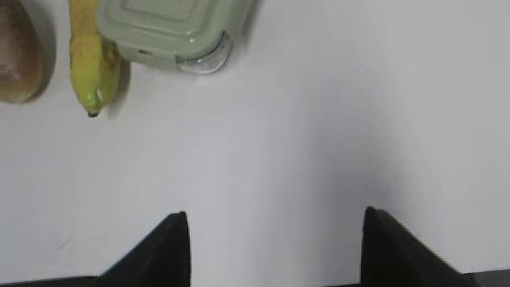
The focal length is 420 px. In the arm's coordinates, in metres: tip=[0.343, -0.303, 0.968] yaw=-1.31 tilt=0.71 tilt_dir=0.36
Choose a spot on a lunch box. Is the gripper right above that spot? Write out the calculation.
Lunch box: pixel (177, 8)
Spot straight below the gripper: (293, 261)
Offset right in the image ≈ -0.077 m
Offset up in the image ≈ 0.176 m
Image right, in the arm's axes = (cos(yaw), sin(yaw)) = (cos(-1.31), sin(-1.31)) = (0.258, -0.966)
Image up, in the arm's axes = (-sin(yaw), cos(yaw)) = (0.966, 0.258)
Move = offset right × image right + offset up × image up = -0.077 × (0.258, -0.966) + 0.176 × (0.966, 0.258) = (0.150, 0.120) m
Target = tip + move = (0.343, -0.303) + (0.150, 0.120) = (0.493, -0.183) m
Distance to move = √(0.150² + 0.120²) = 0.192 m
Lined up (within 0.02 m)? 0.192 ≥ 0.02, so no
